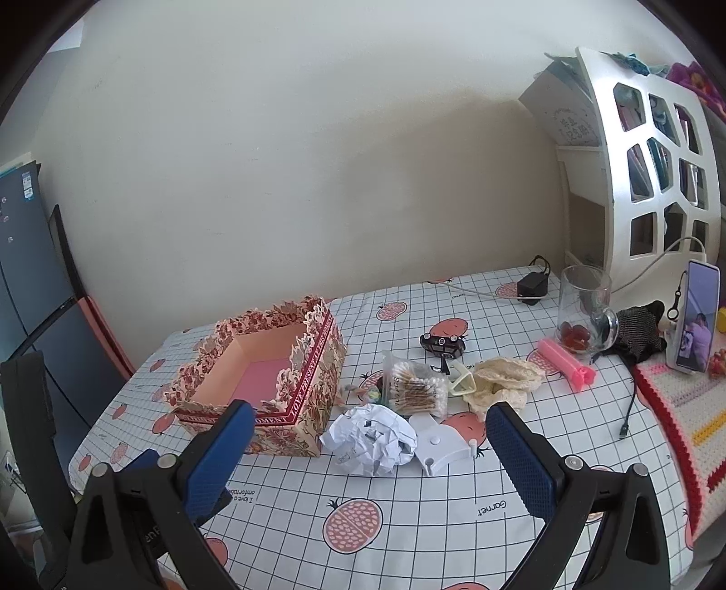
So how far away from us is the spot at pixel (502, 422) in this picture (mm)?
92 millimetres
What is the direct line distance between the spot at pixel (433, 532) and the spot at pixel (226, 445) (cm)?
23.6 centimetres
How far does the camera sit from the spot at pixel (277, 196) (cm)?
65.3 centimetres
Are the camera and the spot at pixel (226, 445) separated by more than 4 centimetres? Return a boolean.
true
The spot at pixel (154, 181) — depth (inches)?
25.8 inches
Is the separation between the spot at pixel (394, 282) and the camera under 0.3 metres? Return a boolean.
false
